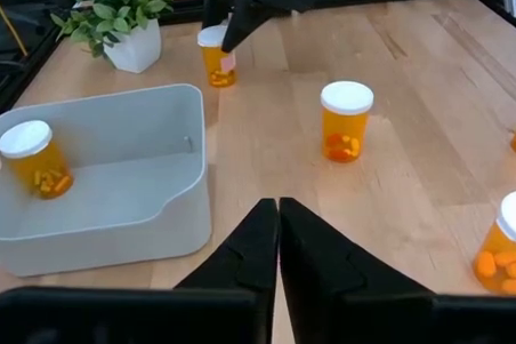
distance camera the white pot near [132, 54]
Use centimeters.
approx. 49.3 centimeters
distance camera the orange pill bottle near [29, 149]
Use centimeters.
approx. 32.3 centimeters
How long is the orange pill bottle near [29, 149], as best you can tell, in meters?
approx. 0.074 meters
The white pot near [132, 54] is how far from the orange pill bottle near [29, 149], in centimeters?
approx. 21.8 centimeters
